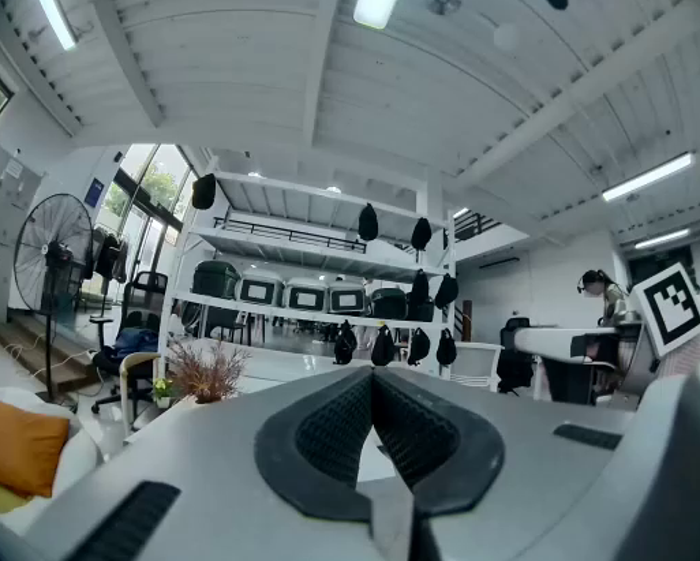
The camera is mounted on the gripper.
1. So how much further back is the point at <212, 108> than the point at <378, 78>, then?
Roughly 0.32 m
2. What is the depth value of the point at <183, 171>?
Roughly 4.72 m
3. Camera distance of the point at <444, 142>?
Roughly 1.82 m
